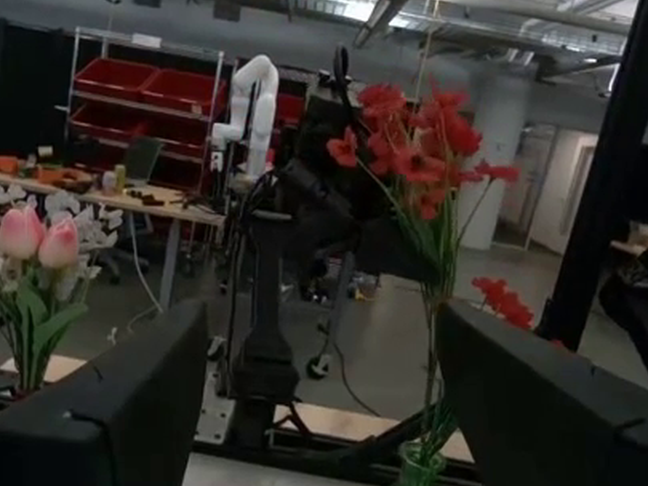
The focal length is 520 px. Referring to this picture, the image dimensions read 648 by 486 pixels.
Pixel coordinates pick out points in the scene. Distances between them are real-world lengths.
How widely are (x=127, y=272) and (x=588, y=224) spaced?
3.370 metres

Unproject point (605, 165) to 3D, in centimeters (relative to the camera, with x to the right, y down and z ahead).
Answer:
(32.8, -9.1, 63.1)

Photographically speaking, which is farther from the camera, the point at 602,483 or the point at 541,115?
the point at 541,115

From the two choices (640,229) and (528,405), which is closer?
(528,405)

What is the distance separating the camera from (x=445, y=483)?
735 millimetres

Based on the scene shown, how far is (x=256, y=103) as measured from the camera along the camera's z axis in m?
2.563

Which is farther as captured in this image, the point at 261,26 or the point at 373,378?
the point at 261,26

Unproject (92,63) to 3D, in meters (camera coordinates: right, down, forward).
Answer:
(-1.712, -1.328, 3.660)

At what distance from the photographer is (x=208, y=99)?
148.64 inches

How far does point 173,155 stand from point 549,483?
3.843 m

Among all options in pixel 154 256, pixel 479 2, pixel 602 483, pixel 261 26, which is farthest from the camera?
pixel 261 26

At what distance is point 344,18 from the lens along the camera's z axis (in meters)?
4.924

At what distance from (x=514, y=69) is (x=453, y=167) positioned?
18.060 ft

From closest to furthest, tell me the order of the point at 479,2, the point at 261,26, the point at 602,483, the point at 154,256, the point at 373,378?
1. the point at 602,483
2. the point at 373,378
3. the point at 154,256
4. the point at 479,2
5. the point at 261,26

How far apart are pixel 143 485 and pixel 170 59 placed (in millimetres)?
4218

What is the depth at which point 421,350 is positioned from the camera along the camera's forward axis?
3.575 m

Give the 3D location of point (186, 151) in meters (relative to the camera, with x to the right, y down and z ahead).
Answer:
(-1.008, -0.672, 3.704)

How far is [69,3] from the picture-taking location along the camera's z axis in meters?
4.547

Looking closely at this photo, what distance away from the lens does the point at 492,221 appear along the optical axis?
18.114ft

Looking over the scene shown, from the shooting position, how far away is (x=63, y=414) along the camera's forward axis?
0.059 m

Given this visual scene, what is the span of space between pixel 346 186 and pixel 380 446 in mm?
384

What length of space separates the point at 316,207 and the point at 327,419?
441mm

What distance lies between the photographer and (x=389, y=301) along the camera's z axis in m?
4.556
